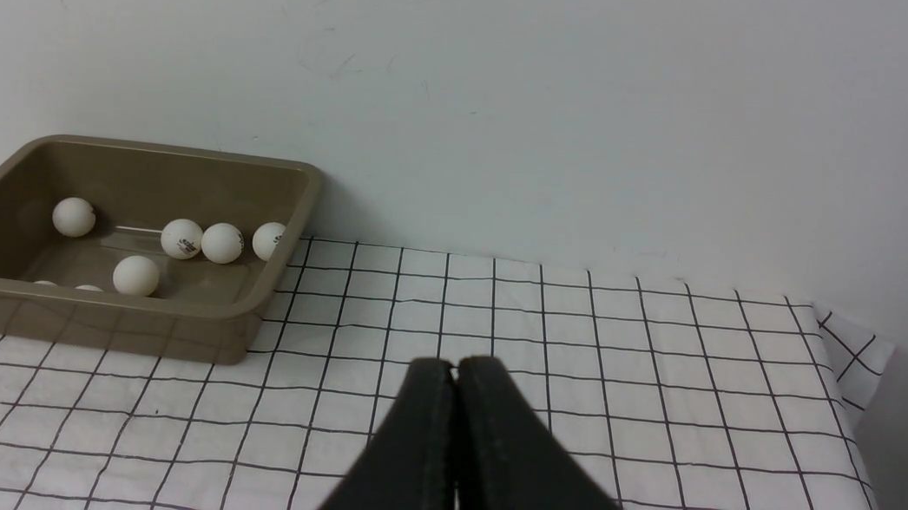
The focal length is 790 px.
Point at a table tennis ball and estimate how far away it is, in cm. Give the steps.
Location: (136, 270)
Endpoints: (113, 275), (158, 275)
Size in pixels = 158 − 113 = 45 px
True size ≈ 3.9 cm
Distance from the camera = focal length × true size / size in pixels = 790 × 3.9 / 45 = 68.5 cm
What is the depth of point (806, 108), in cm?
66.2
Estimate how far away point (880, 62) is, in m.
0.629
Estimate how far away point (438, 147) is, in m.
0.743
